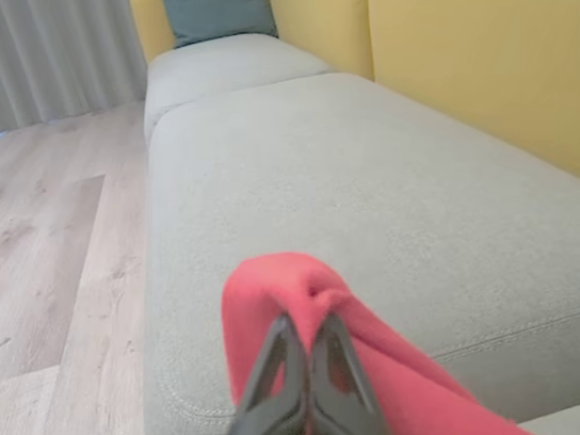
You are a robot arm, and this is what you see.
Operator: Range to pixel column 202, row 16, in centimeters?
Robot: 235.4 cm
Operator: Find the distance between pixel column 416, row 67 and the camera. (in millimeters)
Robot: 1141 mm
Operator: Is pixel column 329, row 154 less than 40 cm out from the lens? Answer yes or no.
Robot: no
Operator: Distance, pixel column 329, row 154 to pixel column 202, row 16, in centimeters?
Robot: 181.6 cm
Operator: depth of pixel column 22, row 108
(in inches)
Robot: 127.3 in
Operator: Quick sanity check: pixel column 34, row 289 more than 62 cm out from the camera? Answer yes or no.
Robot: yes
